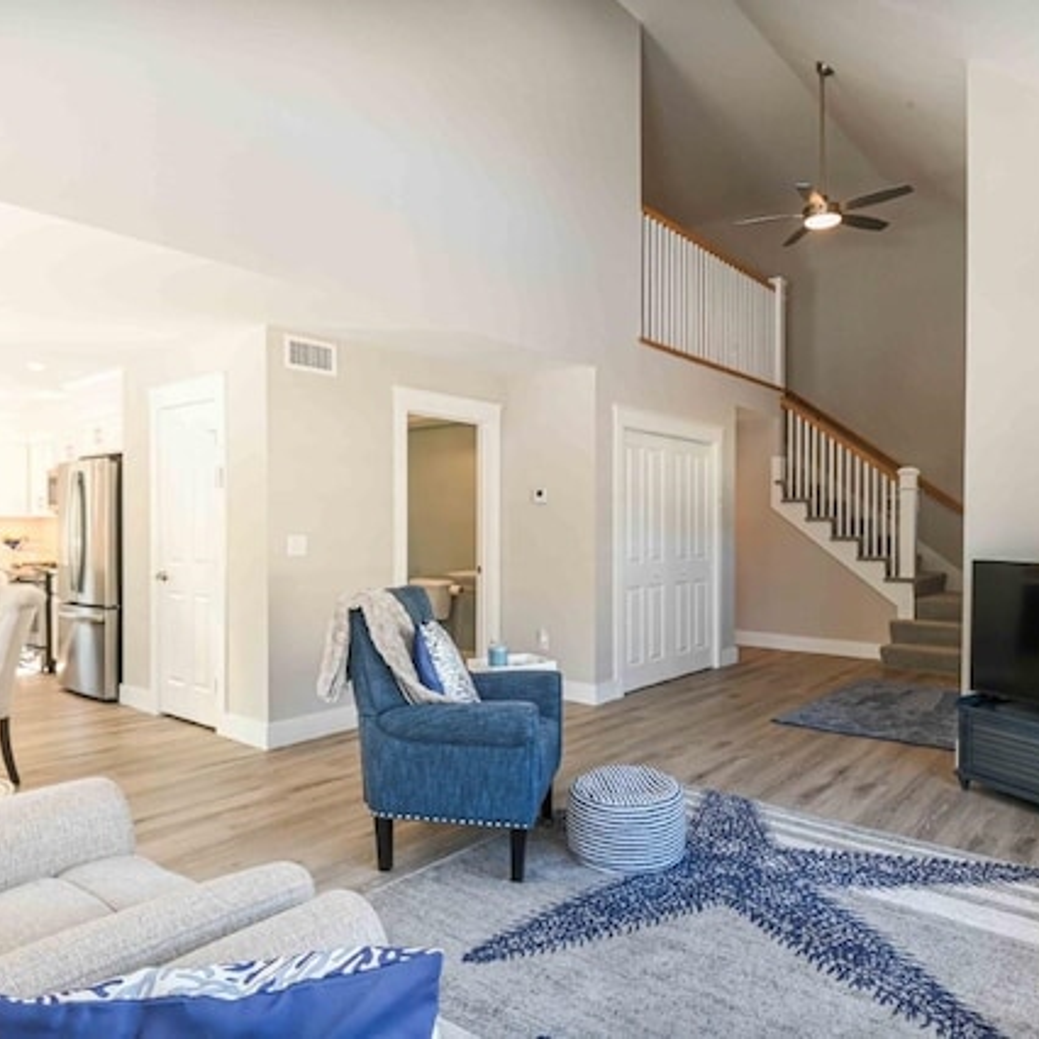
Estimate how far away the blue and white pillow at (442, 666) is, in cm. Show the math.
Edges: (423, 622), (459, 703)
Real size ≈ 34.9 cm
Size in the image = √((459 − 423)² + (703 − 622)²) = 89 px
Focal length ≈ 810 px
Depth = focal length × real size ÷ size in the image = 810 × 34.9 ÷ 89 = 317.6 cm
